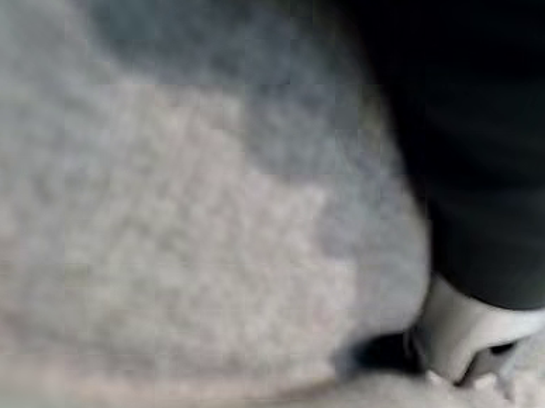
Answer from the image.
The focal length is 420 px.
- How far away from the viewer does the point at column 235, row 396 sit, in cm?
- About 7 cm.
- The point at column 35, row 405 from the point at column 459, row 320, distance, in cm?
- Roughly 7 cm.
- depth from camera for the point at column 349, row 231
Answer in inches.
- The point at column 349, row 231 sits about 3 in away.
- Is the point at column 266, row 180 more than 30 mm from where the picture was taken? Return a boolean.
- True
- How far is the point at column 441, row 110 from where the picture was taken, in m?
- About 0.06 m from the camera.
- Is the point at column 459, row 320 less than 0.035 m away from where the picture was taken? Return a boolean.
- False
